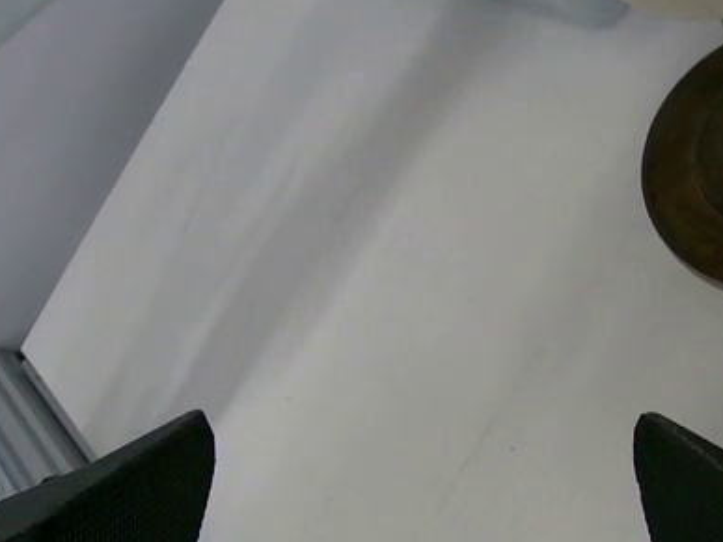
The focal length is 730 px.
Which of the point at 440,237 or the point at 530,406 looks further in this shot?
the point at 440,237

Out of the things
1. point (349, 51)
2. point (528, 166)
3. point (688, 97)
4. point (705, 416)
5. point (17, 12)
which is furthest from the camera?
point (349, 51)

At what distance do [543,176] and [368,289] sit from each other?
0.146 m

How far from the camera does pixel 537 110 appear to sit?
48.7 cm

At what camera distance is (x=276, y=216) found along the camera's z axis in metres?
0.601

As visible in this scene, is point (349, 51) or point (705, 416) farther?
point (349, 51)

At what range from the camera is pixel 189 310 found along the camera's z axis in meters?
0.632

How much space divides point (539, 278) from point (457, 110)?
0.148 meters

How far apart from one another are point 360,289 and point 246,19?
0.318 meters

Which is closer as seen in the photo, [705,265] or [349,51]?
[705,265]

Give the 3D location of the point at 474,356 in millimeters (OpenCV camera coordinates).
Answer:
(72, 55, 457)

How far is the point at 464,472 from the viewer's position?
1.431ft

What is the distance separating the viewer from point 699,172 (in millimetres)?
389

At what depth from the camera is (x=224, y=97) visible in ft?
2.261

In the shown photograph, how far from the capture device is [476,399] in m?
0.447

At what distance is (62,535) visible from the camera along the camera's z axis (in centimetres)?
9.0

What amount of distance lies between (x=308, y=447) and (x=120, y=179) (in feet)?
1.230

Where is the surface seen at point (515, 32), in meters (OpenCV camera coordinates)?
(0.108, -0.166, 0.517)

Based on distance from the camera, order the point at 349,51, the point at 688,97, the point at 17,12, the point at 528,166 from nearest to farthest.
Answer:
the point at 17,12 → the point at 688,97 → the point at 528,166 → the point at 349,51

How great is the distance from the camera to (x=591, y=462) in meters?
0.392

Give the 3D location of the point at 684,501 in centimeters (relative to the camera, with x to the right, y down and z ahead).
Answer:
(5.3, 3.8, 11.2)

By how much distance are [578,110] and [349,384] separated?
23.8cm

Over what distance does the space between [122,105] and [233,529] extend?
1.493 ft
